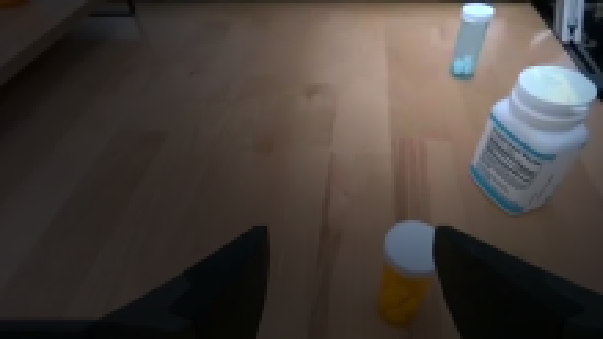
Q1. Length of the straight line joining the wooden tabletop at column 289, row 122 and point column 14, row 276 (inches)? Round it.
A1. 9

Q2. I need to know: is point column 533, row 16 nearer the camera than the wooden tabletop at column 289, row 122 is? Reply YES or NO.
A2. NO.

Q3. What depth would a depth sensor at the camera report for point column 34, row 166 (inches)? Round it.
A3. 12

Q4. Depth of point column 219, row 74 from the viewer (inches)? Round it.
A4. 15

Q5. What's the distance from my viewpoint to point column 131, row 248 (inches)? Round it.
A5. 9

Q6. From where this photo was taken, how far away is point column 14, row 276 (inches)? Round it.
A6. 9

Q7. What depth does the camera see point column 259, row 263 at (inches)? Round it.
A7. 4

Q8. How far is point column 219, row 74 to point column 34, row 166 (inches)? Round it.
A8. 7

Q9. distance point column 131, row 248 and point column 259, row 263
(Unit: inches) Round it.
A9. 7

